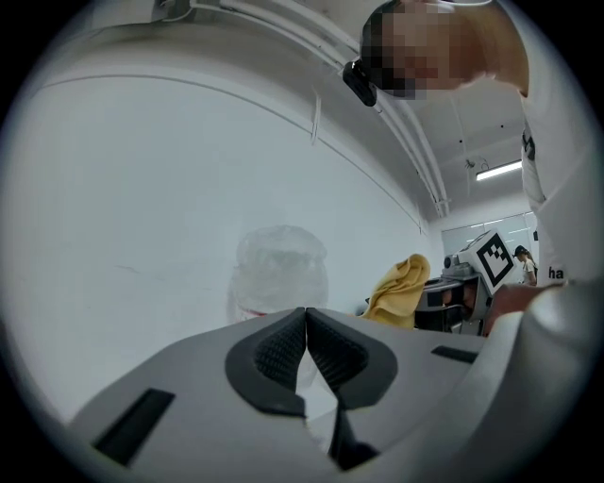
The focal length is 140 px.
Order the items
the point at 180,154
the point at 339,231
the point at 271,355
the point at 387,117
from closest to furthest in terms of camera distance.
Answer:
the point at 271,355 → the point at 180,154 → the point at 339,231 → the point at 387,117

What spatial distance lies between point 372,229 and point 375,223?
90 millimetres

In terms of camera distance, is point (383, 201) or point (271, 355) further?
point (383, 201)

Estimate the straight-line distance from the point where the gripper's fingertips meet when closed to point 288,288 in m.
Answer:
0.193

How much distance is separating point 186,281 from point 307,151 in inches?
33.41

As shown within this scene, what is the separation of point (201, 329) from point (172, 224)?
348 millimetres

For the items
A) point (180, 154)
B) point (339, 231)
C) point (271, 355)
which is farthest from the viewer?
point (339, 231)

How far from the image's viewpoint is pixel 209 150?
1.467 ft

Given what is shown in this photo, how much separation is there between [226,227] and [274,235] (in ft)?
0.796

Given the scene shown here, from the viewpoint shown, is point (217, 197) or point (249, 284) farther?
point (217, 197)

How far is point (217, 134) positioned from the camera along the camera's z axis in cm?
46.7

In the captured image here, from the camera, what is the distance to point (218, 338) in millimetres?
61

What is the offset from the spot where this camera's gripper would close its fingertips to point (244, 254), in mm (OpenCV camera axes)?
(-137, -22, 193)

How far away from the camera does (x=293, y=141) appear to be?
706 mm

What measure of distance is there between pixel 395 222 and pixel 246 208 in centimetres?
147.9

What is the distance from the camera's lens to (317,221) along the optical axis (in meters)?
0.701

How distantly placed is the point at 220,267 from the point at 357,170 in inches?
45.44

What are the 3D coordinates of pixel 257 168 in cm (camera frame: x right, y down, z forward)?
(-19.7, -30.8, 55.7)

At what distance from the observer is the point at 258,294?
278 millimetres

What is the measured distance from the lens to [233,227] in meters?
0.471

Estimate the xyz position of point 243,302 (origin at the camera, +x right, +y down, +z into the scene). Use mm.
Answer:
(-130, 138, 286)

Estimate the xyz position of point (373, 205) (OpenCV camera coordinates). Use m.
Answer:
(0.584, -0.291, 1.097)

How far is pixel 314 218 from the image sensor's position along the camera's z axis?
69.3 centimetres

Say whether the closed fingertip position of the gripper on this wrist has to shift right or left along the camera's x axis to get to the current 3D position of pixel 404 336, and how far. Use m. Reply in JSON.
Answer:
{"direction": "right", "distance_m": 0.046}

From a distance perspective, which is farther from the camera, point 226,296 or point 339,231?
point 339,231

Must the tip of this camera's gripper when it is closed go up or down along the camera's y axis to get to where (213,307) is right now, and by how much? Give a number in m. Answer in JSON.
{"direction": "down", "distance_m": 0.162}

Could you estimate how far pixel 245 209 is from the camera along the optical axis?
0.506 metres
